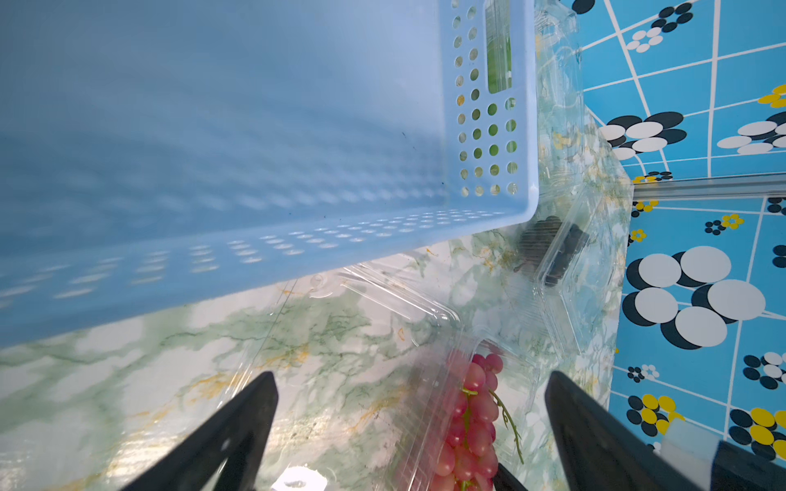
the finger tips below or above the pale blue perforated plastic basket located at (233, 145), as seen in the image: below
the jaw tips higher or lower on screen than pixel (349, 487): higher
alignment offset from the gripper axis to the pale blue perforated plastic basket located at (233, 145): 98 millimetres left, 58 millimetres up
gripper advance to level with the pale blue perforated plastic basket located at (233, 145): 98 millimetres
